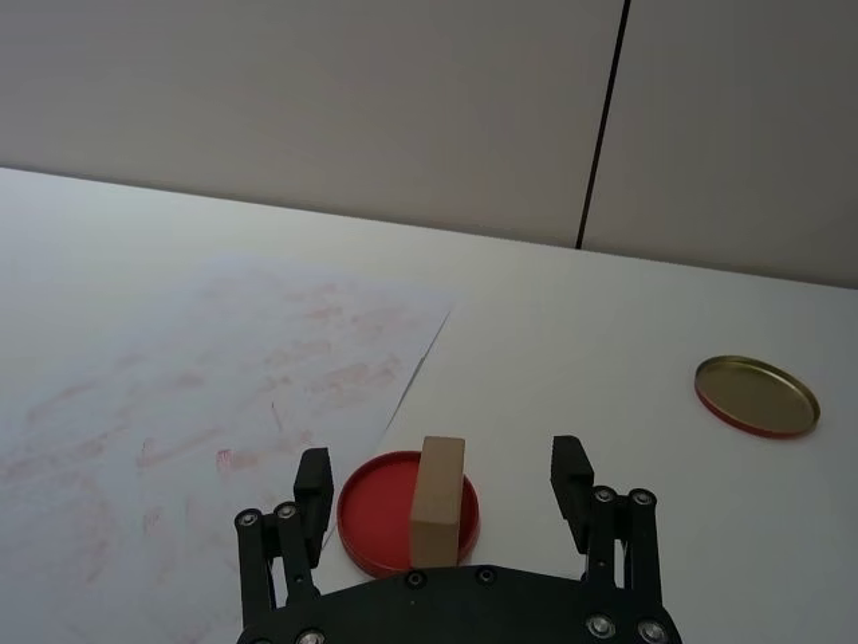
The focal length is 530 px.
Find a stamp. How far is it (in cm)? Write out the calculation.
Location: (439, 501)
Edge pixels: (413, 501), (459, 504)
Span in pixels = sqrt((459 - 413)^2 + (504 - 501)^2) = 46 px
True span: about 1.8 cm
Distance = focal length * true span / span in pixels = 530 * 1.8 / 46 = 20.7 cm
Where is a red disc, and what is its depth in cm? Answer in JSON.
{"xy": [369, 503], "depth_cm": 24.7}
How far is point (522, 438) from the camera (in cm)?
28.9
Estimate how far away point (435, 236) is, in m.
0.472
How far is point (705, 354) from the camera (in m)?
0.348
